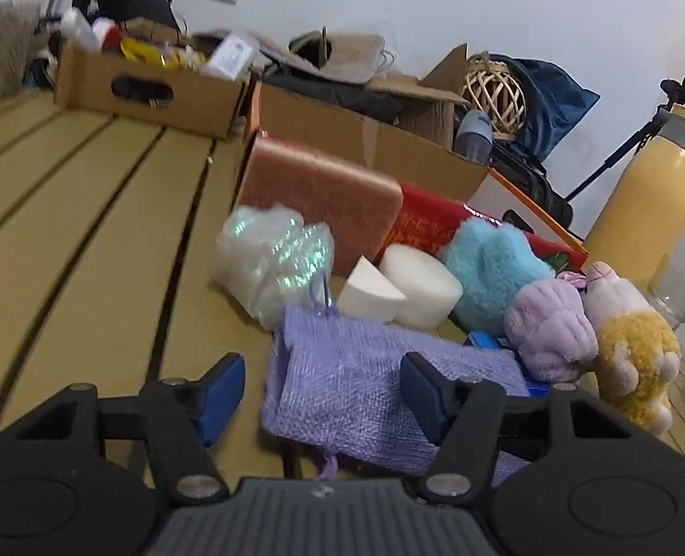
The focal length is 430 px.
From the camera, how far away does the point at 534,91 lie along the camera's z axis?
2.844 feet

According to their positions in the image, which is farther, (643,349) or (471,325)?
(471,325)

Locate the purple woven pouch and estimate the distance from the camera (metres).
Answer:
(372, 390), 0.159 metres

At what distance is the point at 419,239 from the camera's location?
31.8 cm

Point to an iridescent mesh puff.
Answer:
(272, 255)

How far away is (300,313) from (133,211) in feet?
0.49

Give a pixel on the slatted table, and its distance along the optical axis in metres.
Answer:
(40, 229), 0.202 metres

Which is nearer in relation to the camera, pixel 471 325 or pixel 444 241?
pixel 471 325

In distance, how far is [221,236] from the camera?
0.21 meters

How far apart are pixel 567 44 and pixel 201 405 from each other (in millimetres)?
1322

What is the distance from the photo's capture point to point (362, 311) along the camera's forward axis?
25.0 centimetres

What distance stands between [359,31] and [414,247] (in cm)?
78.2

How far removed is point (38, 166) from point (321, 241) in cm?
22.9

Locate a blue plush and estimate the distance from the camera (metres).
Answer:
(490, 271), 0.274 metres

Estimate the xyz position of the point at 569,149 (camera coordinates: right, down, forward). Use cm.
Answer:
(71.8, -39.6, 117.0)

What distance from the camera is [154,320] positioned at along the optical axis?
0.626 ft

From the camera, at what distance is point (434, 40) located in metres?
0.94

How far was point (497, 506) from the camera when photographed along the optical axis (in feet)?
0.18

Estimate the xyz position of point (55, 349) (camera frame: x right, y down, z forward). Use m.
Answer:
(-0.120, 0.032, 0.149)

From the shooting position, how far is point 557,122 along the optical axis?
89.4 centimetres

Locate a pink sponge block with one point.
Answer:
(321,204)

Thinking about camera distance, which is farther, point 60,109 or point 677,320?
point 677,320
